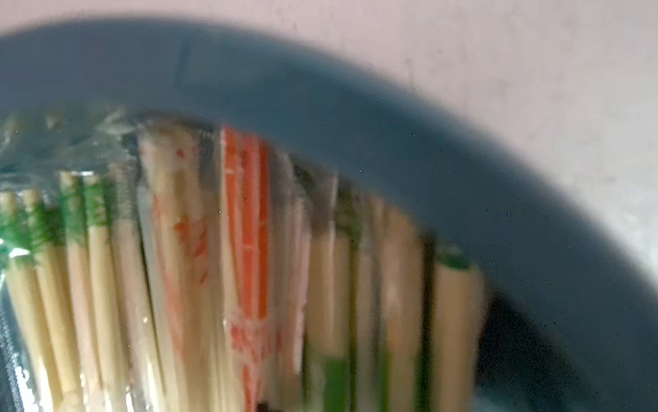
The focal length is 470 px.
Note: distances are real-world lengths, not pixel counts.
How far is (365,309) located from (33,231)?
77 mm

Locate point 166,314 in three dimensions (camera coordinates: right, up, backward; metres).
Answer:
(-0.036, -0.022, -0.101)

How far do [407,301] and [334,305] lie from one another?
14 mm

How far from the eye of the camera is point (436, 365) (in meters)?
0.091

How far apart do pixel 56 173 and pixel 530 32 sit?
0.099 meters

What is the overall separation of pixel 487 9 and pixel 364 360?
2.48 inches

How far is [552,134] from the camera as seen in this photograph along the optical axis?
8.7 cm

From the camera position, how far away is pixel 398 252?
8.7 centimetres

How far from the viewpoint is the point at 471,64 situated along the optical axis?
8.5 cm

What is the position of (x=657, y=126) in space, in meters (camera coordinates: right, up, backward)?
(0.052, 0.012, -0.082)

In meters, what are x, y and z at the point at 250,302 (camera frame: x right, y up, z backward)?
(-0.016, -0.017, -0.094)

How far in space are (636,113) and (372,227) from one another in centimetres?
4.6

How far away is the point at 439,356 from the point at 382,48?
0.053 m

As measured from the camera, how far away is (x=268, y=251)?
93mm

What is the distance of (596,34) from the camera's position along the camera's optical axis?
80 millimetres

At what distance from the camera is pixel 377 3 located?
85 millimetres

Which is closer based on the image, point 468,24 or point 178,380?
point 468,24

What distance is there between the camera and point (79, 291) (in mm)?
104

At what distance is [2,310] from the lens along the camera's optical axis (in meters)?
0.117
